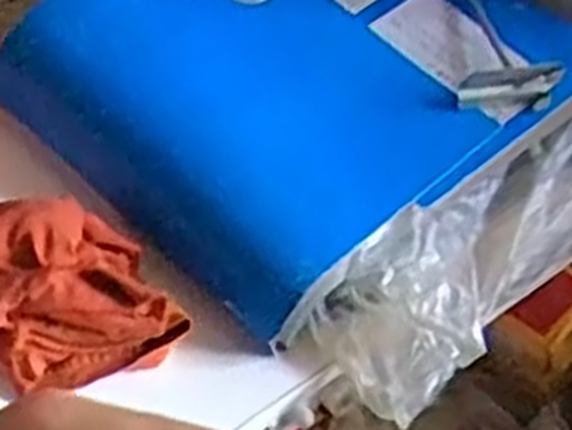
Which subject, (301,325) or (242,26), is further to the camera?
(242,26)

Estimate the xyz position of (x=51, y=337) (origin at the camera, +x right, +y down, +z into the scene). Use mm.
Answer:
(-106, 55, 497)

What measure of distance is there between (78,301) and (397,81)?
0.227m

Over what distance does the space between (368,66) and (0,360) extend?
0.266 m

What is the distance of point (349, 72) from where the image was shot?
0.616 meters

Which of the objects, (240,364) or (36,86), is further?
(36,86)

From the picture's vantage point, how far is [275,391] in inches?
21.31

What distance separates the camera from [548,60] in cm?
63.8

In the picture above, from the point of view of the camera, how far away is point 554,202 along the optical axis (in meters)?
0.648

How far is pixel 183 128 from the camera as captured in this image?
1.862 feet

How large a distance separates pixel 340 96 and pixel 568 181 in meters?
0.149

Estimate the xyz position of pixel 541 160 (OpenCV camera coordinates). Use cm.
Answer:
(14.5, -3.1, 64.2)

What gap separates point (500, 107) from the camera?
24.11 inches

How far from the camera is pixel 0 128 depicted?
0.621 metres

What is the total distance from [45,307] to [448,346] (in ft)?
0.623

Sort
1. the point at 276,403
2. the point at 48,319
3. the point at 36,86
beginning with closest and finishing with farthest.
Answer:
1. the point at 48,319
2. the point at 276,403
3. the point at 36,86

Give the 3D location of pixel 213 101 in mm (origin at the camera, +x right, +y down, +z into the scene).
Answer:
(-38, -59, 580)

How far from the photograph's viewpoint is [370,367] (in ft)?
1.775

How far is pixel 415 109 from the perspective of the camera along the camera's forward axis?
60.5cm

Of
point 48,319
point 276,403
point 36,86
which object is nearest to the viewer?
point 48,319

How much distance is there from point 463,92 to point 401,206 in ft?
0.274

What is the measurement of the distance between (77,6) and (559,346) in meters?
0.426

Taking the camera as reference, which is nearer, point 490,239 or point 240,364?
point 240,364
